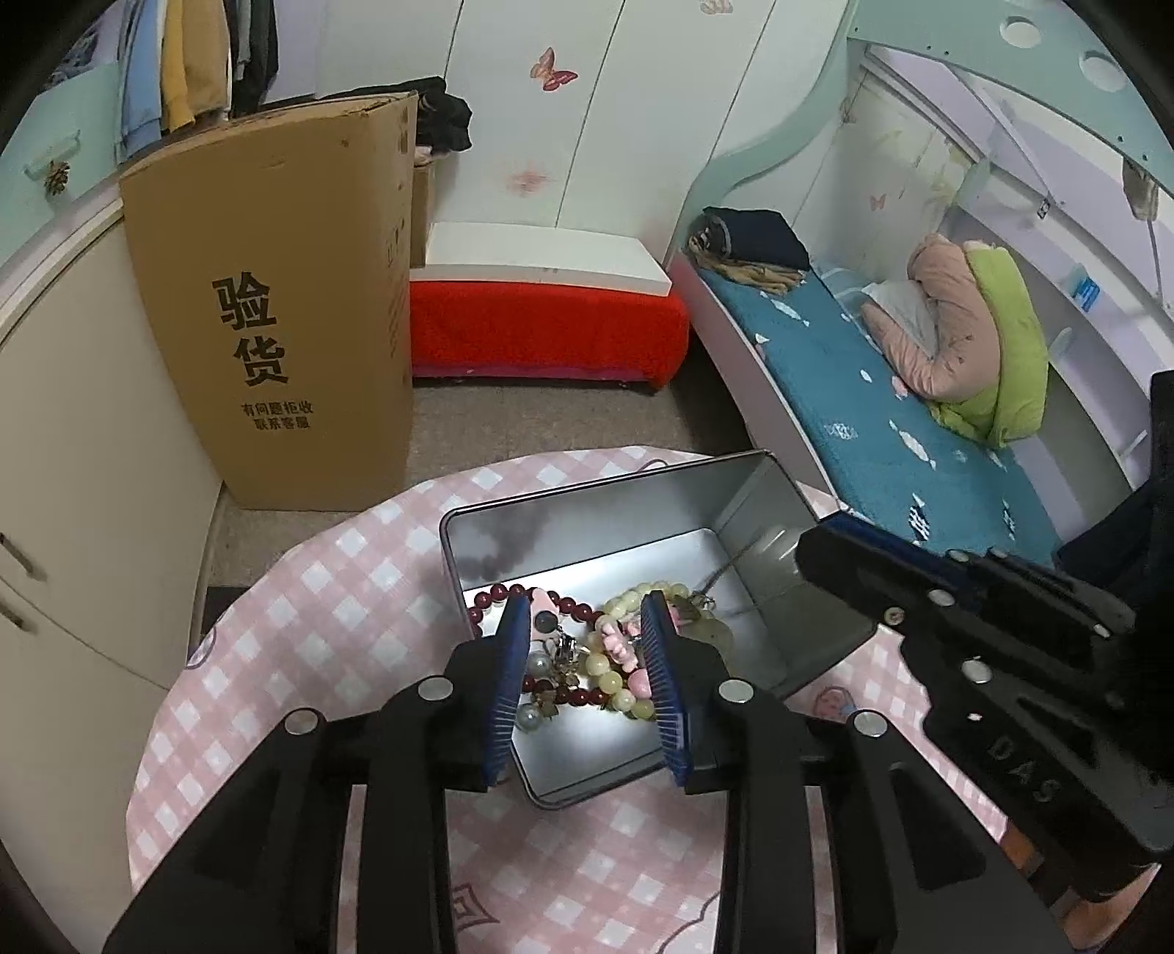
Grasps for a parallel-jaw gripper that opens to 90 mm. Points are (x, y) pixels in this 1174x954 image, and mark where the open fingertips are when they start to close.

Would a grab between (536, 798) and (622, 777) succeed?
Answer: No

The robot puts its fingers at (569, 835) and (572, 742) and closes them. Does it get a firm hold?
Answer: Yes

